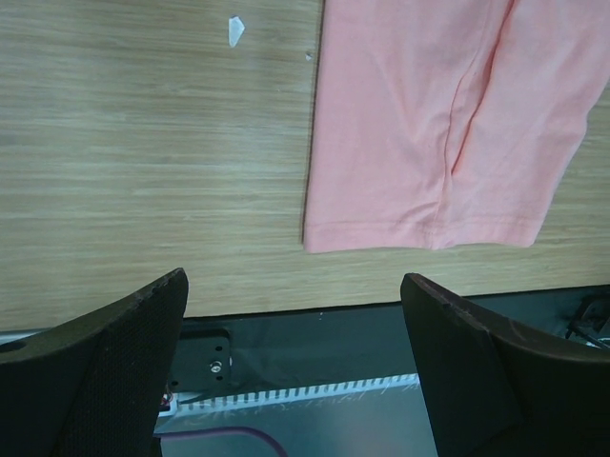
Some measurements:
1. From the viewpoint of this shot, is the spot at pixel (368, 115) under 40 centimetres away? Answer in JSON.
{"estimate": true}
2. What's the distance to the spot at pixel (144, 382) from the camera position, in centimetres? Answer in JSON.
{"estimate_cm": 10.4}
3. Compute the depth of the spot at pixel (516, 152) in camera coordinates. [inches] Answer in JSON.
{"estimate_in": 11.9}
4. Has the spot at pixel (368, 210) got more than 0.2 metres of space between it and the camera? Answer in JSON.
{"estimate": true}
